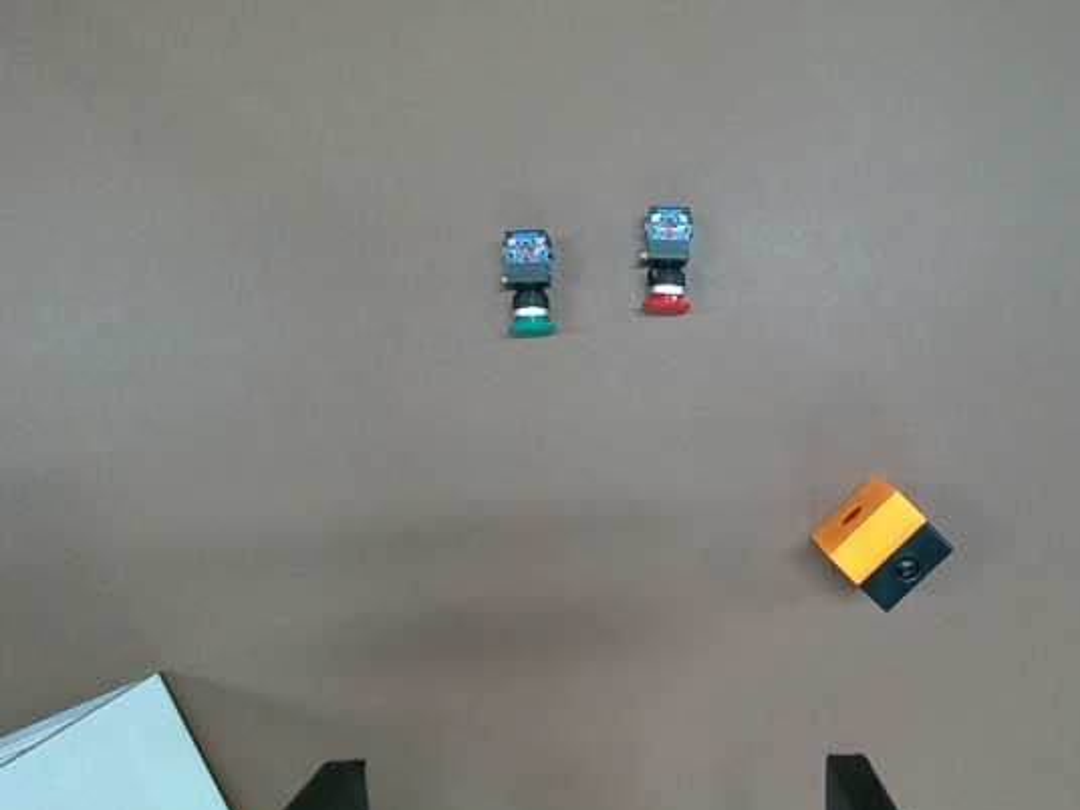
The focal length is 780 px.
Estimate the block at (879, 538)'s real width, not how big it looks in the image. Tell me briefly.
The block at (879, 538) is approximately 9 centimeters in width.
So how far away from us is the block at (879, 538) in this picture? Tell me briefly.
The depth of the block at (879, 538) is 58 centimeters.
